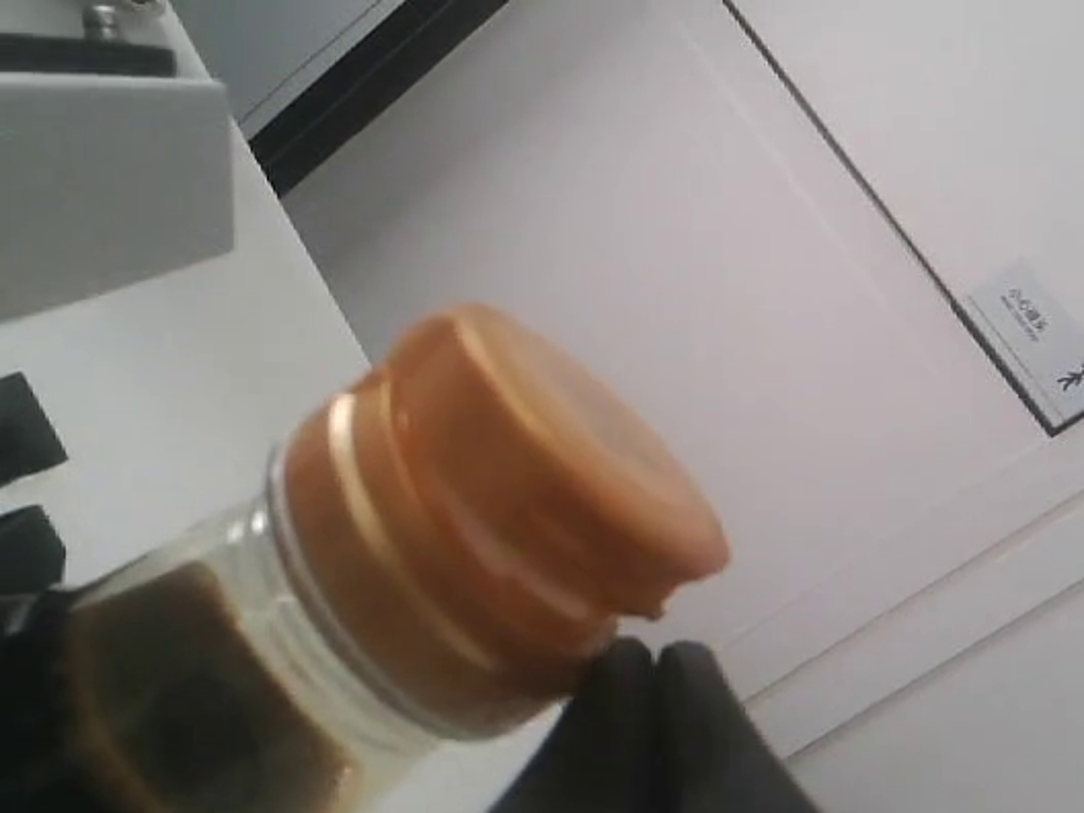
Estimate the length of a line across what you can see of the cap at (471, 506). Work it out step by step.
Real span ≈ 3.7 cm
Endpoints: (368, 378), (593, 656)
Span in pixels = √((593 − 368)² + (656 − 378)²) = 358 px
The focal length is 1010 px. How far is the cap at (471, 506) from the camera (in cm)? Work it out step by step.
Depth = focal length × real span ÷ span in pixels = 1010 × 3.7 ÷ 358 = 10.4 cm
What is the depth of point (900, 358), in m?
1.038
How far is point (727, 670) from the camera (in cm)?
105.5
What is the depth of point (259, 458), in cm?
51.1
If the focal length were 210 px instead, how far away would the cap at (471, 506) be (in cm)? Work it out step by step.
Depth = focal length × real span ÷ span in pixels = 210 × 3.7 ÷ 358 = 2.2 cm
